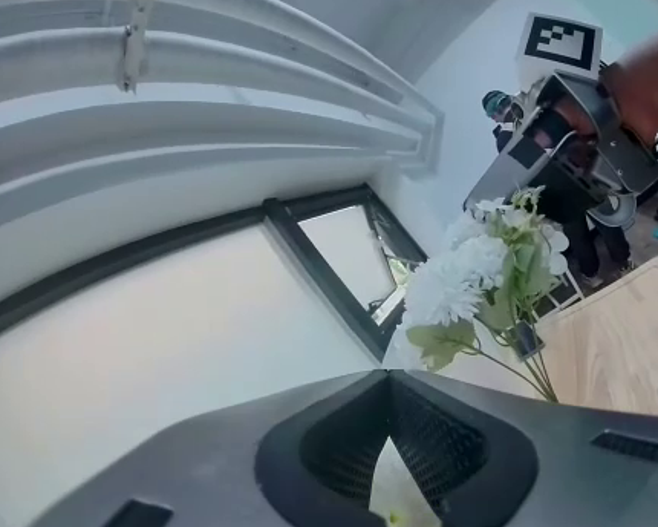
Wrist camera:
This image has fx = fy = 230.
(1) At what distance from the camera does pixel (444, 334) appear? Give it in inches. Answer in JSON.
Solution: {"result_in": 5.9}
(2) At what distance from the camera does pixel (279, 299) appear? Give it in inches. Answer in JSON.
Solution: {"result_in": 39.0}
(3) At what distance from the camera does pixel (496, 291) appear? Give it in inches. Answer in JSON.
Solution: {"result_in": 5.0}
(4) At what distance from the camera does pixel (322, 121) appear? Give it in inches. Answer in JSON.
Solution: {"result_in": 45.2}
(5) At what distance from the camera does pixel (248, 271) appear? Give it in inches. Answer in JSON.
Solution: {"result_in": 38.7}
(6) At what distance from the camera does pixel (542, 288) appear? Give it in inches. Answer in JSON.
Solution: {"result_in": 4.7}
